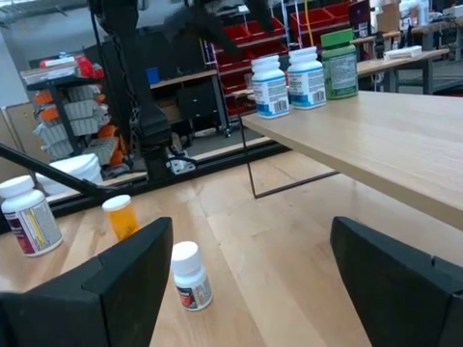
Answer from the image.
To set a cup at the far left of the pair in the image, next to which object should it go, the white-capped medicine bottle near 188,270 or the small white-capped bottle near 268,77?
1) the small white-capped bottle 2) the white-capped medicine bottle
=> 2)
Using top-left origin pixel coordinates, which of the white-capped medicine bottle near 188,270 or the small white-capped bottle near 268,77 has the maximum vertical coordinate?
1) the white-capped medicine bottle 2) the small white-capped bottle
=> 1)
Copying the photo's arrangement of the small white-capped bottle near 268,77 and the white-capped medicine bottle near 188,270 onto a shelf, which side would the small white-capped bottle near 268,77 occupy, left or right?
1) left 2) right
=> 2)
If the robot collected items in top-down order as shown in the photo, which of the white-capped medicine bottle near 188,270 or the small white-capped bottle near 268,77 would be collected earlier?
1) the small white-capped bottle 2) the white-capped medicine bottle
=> 1)
